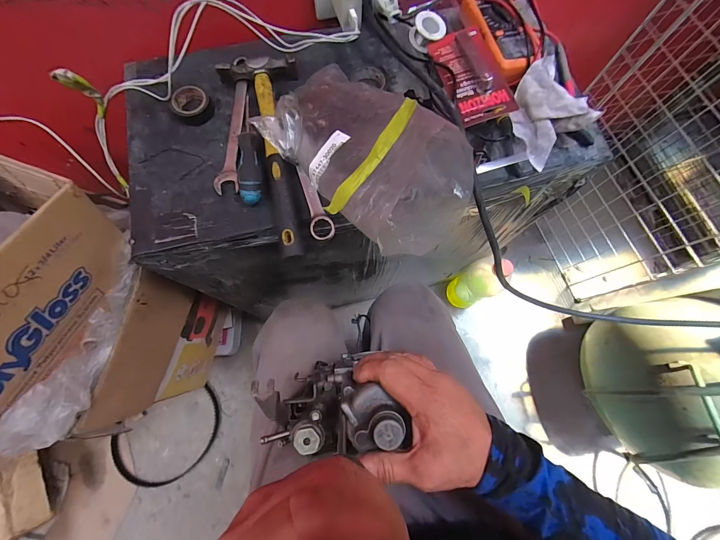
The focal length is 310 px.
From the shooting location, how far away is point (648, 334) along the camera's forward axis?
593mm

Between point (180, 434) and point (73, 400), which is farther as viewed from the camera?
point (180, 434)

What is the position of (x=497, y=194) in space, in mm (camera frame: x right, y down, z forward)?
(184, -100, 417)

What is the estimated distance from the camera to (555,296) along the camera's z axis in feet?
3.115

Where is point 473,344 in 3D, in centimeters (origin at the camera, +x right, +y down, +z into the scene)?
(34.0, 22.3, 93.9)

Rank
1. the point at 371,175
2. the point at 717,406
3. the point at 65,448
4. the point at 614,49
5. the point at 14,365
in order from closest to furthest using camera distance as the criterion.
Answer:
the point at 371,175
the point at 14,365
the point at 717,406
the point at 614,49
the point at 65,448

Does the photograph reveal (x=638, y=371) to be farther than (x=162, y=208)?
Yes

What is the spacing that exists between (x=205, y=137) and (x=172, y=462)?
2.835ft

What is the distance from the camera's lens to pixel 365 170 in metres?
0.264

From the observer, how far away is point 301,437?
0.281m

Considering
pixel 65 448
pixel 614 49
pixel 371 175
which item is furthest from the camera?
pixel 65 448

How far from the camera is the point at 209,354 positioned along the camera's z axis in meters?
0.782

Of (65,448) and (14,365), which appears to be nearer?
(14,365)

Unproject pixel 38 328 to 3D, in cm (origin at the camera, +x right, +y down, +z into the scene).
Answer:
(-39.1, 7.1, 38.0)

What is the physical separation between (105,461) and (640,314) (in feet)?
4.387

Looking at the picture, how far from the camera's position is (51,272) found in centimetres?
37.9

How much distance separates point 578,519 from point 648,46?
788 mm

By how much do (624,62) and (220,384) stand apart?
1228mm

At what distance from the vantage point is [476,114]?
0.368m

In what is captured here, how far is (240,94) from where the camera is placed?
423 mm

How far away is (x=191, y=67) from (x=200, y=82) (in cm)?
2.3

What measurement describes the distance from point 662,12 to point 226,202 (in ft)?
2.639

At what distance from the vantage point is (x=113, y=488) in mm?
824
